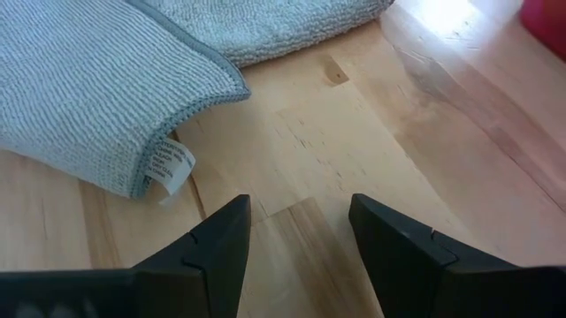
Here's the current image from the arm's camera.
Looking at this photo, is the surface at 427,287 farther from the camera than the surface at 142,59?
Answer: no
Which of the surface at 210,44 and the surface at 287,245 is at the front, depth-wise?
Answer: Of the surface at 210,44 and the surface at 287,245, the camera is closer to the surface at 287,245.
Estimate the distance that separates the surface at 142,59 and the surface at 427,287.
Answer: The Euclidean distance from the surface at 142,59 to the surface at 427,287 measures 12.7 centimetres.
I need to know if the surface at 233,190 is closer than 5.6 centimetres to the camera.
Answer: no
For this image, determine the depth of the surface at 34,18.
Answer: From the lens, the surface at 34,18 is about 13.9 centimetres away.
Is the surface at 233,147 nearer than 20 centimetres to the camera or not?
Answer: yes
Report the point-to-point distance between the surface at 233,147 and the surface at 287,245.
Answer: The surface at 233,147 and the surface at 287,245 are 4.8 centimetres apart.
